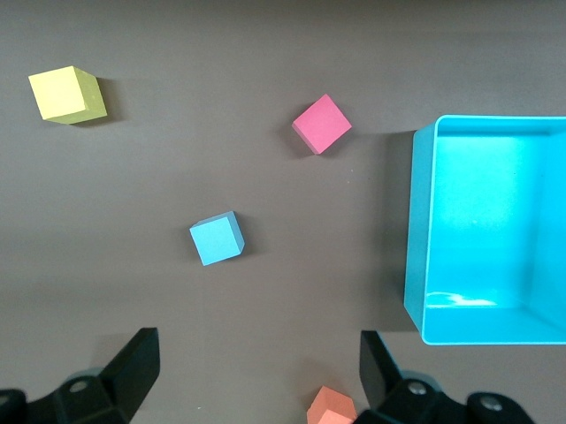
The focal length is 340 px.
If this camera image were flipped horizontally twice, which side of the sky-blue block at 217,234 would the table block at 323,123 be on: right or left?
right

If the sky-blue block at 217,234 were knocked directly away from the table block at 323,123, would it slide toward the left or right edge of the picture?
left

